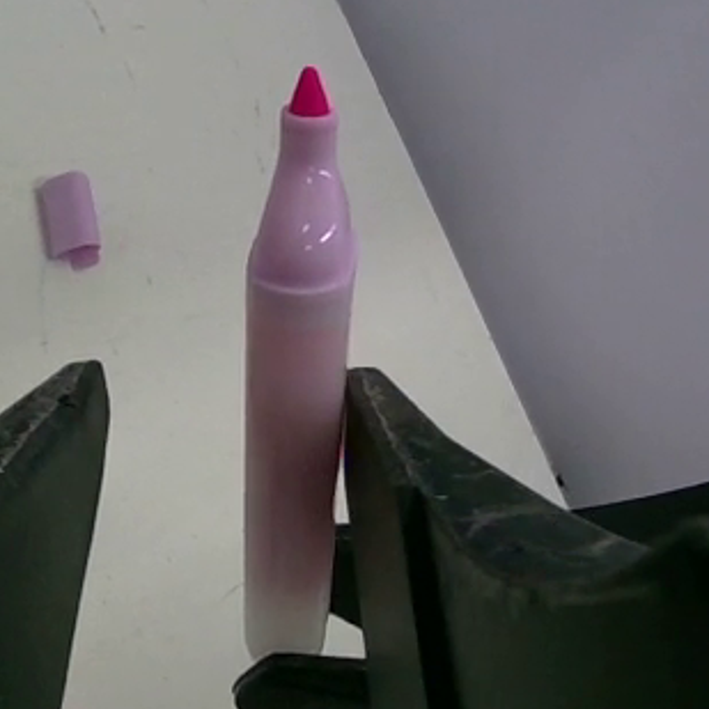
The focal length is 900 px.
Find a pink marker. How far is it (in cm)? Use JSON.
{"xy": [304, 253], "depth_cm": 11.9}
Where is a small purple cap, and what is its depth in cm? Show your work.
Location: (65, 196)
Opposite edges: (61, 175), (78, 270)
Span in pixels = √((78 - 61)² + (270 - 175)²) = 97 px
True span ≈ 4.6 cm
Distance from the camera = focal length × true span / span in pixels = 900 × 4.6 / 97 = 42.7 cm
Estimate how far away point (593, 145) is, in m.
0.69
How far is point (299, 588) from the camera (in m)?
0.14
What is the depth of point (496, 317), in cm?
75.8
